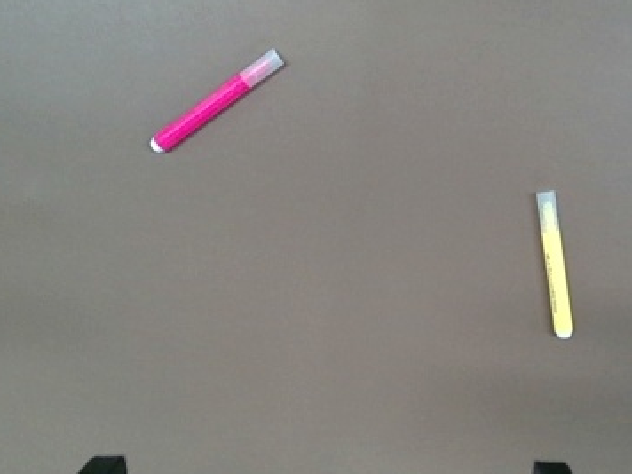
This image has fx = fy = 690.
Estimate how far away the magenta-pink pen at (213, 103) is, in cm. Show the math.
Real span ≈ 13.4 cm
Opposite edges: (153, 149), (279, 55)
Span in pixels = √((279 - 153)² + (149 - 55)²) = 157 px
Depth = focal length · real span / span in pixels = 690 · 13.4 / 157 = 58.9 cm
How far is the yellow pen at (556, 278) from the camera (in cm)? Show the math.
Real span ≈ 13.1 cm
Opposite edges: (546, 193), (564, 337)
Span in pixels = √((564 - 546)² + (337 - 193)²) = 145 px
Depth = focal length · real span / span in pixels = 690 · 13.1 / 145 = 62.3 cm
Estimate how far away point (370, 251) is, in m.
0.61
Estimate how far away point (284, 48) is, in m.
0.58
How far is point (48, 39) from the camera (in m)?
0.58
